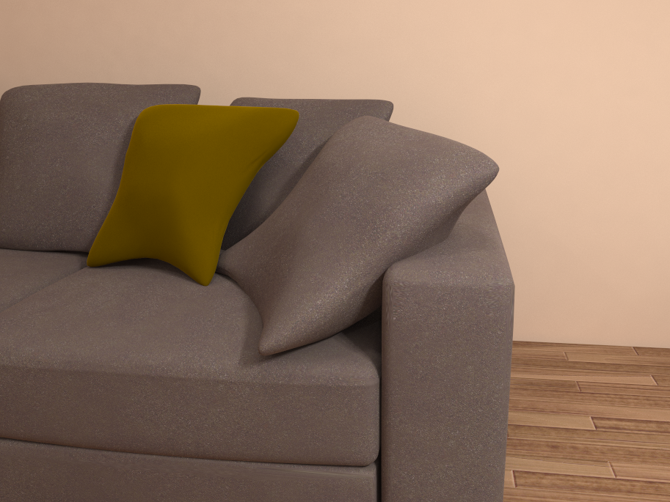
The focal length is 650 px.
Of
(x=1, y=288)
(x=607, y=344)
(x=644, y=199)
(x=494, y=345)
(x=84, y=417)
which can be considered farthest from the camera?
(x=607, y=344)

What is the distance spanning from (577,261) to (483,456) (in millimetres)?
1518

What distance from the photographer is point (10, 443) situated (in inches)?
61.3

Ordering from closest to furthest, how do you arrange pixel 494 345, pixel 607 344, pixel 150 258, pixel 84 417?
pixel 494 345, pixel 84 417, pixel 150 258, pixel 607 344

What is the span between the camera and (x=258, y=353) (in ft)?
4.67

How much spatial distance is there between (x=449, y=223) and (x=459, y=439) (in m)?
0.46

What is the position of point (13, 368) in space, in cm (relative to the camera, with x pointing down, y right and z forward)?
(27, -73, 148)

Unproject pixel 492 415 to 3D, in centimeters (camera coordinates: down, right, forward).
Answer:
(34, 32, 133)

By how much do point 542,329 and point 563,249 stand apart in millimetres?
359

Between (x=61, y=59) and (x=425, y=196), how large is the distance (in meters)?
2.11

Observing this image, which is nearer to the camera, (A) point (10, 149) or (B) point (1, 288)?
(B) point (1, 288)

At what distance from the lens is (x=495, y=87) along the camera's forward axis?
2525mm

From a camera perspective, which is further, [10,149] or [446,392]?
[10,149]

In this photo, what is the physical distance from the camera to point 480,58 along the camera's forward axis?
2.50 meters

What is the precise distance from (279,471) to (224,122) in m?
0.98

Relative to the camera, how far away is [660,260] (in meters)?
2.61

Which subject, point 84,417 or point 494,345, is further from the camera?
point 84,417

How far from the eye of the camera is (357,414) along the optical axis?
1.38 metres

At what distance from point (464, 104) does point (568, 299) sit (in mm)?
916

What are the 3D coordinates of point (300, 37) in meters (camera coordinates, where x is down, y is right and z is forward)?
(-0.85, -0.14, 2.59)

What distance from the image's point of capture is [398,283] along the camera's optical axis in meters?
1.29

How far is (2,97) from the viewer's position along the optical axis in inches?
93.8

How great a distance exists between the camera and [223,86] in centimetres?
270
